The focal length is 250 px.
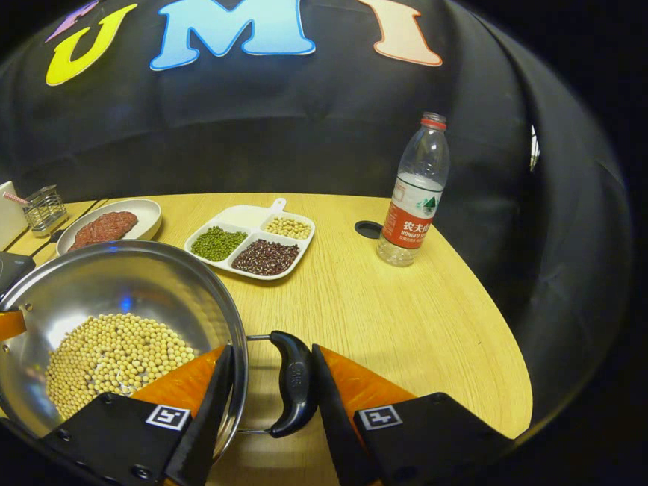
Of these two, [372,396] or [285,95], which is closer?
[372,396]

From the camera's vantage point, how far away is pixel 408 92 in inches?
16.28

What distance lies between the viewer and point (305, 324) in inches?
8.93

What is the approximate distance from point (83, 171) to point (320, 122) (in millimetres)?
639

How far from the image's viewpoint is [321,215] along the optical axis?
1.433 feet

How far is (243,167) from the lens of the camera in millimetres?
475

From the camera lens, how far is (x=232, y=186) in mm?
496

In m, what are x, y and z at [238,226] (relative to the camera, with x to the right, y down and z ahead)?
(-0.125, -0.028, 0.336)

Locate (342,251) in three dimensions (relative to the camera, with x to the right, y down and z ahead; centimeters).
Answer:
(2.7, 1.4, 34.3)

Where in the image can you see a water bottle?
[412,191]

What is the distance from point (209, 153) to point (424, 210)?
1.435 feet

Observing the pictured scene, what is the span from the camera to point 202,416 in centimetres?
5.8

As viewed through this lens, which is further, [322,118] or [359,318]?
[322,118]

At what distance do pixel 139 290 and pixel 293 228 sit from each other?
24.1cm

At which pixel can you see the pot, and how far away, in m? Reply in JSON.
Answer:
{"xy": [107, 281], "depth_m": 0.168}

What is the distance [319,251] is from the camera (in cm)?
33.9

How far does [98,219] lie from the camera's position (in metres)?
0.278

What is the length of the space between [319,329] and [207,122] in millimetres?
483

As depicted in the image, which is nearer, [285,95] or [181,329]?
[181,329]
